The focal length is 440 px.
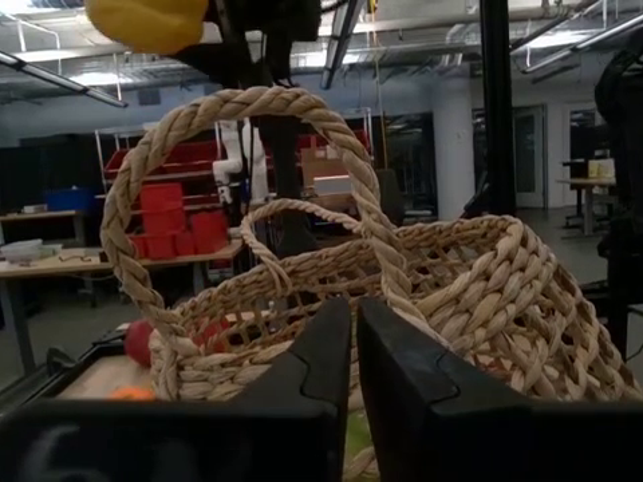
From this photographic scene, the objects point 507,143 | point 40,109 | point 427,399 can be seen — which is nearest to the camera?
point 427,399

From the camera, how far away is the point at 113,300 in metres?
4.104

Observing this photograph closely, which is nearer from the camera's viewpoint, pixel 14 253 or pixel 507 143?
pixel 507 143

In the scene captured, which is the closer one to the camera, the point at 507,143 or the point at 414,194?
the point at 507,143

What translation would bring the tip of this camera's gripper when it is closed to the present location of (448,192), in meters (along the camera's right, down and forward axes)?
(1.335, -0.539, 4.515)

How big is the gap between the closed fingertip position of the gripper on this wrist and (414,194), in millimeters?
4643

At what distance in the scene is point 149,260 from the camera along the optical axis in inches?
83.17

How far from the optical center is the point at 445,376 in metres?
0.065

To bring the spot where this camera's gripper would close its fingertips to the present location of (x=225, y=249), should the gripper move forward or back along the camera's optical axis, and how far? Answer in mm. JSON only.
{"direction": "forward", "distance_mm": 2034}

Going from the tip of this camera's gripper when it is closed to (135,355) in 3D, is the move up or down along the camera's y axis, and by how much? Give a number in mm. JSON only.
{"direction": "down", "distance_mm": 164}

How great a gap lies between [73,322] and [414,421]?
4.125 metres

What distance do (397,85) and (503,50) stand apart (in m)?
4.220

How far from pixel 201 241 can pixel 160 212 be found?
0.242 metres

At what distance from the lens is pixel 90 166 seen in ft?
13.601

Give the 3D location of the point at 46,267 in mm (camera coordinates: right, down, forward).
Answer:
(-1404, 134, 2187)

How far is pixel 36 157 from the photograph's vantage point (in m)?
4.248

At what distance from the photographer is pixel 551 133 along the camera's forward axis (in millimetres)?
4813

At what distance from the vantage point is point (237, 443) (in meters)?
0.034

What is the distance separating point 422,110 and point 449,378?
4891mm

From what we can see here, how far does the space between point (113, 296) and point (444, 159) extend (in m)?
3.637

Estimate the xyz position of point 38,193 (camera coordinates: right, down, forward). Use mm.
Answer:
(-2819, -472, 4271)

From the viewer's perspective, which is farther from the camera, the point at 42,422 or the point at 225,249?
the point at 225,249

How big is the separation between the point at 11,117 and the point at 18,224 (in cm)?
140.5

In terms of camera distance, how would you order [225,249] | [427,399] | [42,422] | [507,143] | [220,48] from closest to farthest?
[42,422] < [427,399] < [220,48] < [507,143] < [225,249]

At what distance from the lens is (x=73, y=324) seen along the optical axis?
3.486 meters

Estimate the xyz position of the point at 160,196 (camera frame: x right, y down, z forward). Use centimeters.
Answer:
(-78.3, -21.7, 209.9)

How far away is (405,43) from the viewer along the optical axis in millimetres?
4315
